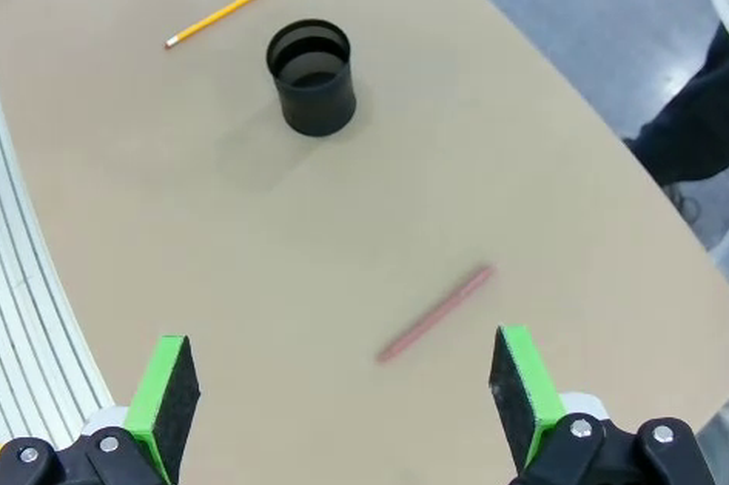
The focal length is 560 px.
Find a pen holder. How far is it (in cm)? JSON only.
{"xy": [309, 57], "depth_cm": 57.4}
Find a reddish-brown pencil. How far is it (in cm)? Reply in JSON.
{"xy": [477, 280], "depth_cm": 51.9}
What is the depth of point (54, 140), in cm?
62.9
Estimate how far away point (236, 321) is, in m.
0.532
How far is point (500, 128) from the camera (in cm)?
58.3
